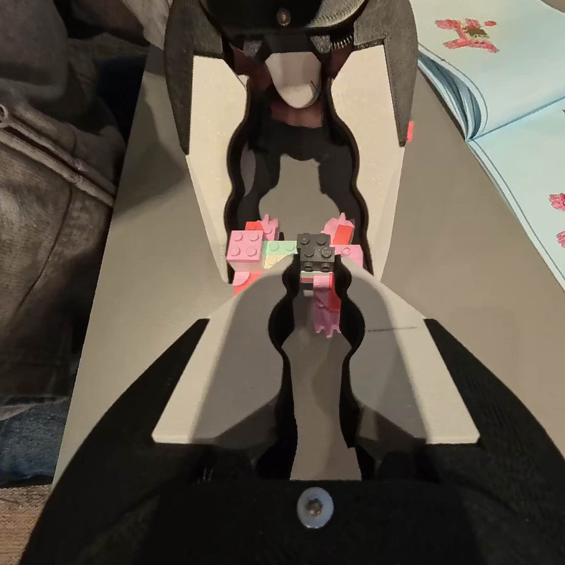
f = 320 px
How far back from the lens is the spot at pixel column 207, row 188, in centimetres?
15.5 cm
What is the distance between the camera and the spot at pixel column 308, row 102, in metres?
0.166 m
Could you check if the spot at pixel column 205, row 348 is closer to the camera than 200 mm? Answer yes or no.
Yes
